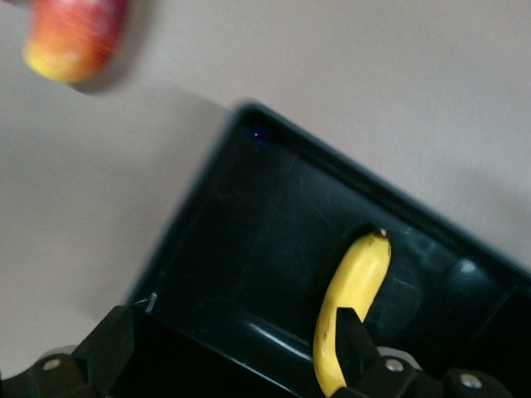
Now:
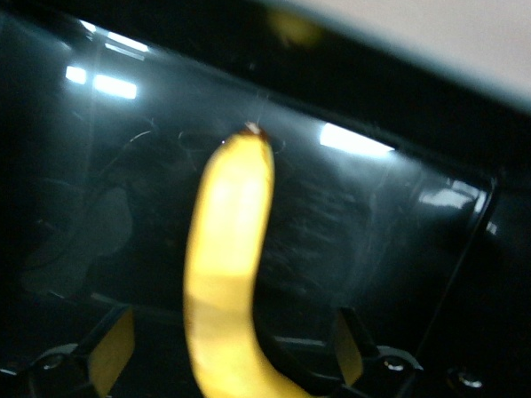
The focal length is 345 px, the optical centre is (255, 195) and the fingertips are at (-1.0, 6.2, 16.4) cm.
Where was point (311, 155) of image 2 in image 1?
[407, 248]
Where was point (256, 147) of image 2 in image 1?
[385, 246]
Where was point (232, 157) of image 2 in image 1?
[371, 249]
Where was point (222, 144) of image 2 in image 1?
[364, 237]
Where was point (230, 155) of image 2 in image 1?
[370, 247]
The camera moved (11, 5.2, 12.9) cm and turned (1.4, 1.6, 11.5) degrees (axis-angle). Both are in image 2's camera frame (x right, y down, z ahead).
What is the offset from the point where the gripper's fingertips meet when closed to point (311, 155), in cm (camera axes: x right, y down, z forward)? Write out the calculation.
In image 1: (407, 248)
Lens distortion: small
Without the rotation = (407, 248) rotated by (-1.4, -1.6, -11.5) degrees = (404, 226)
Disparity in x = 404 − 311 = 93 px
Pixels from centre = 404 − 255 = 149 px
Depth = (focal length × move right − pixels from centre × move ahead) ÷ disparity = (345 × 11 − 149 × 12.9) ÷ 93 = (3795 − 1922.1) ÷ 93 = 1872.9 ÷ 93 = 20.1 cm
Right of the camera = (x − centre x) × depth ÷ focal length = (311 − 255) × 20.1 ÷ 345 = 3.3 cm
Down from the camera = (y − centre y) × depth ÷ focal length = (155 − 195) × 20.1 ÷ 345 = -2.3 cm
From the fingertips = (right, down, depth) − fingertips = (3.3, -2.3, 20.1) − (-1.0, 6.2, 16.4) = (4.3, -8.5, 3.7) cm
Would closing now pinch that exact spot? no
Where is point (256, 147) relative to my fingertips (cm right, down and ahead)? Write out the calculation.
In image 1: (385, 246)
Lens distortion: small
Without the rotation = (385, 246) rotated by (-1.4, -1.6, -11.5) degrees = (383, 228)
Disparity in x = 383 − 256 = 127 px
Pixels from centre = 383 − 255 = 128 px
Depth = (focal length × move right − pixels from centre × move ahead) ÷ disparity = (345 × 11 − 128 × 12.9) ÷ 127 = (3795 − 1651.2) ÷ 127 = 2143.8 ÷ 127 = 16.9 cm
Right of the camera = (x − centre x) × depth ÷ focal length = (256 − 255) × 16.9 ÷ 345 = 0.0 cm
Down from the camera = (y − centre y) × depth ÷ focal length = (147 − 195) × 16.9 ÷ 345 = -2.4 cm
From the fingertips = (right, down, depth) − fingertips = (0.0, -2.4, 16.9) − (-1.0, 6.2, 16.4) = (1.0, -8.6, 0.5) cm
Would closing now pinch that exact spot? no
